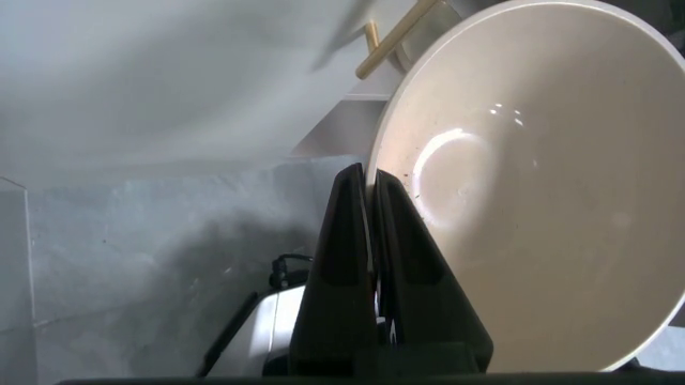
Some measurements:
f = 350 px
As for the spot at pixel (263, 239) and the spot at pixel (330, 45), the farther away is the spot at pixel (263, 239).
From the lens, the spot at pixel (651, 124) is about 0.14 meters away.
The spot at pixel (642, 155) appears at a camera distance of 0.15 meters.
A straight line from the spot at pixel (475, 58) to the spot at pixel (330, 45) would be 0.18 meters long.
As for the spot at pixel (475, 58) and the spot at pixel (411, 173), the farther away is the spot at pixel (411, 173).
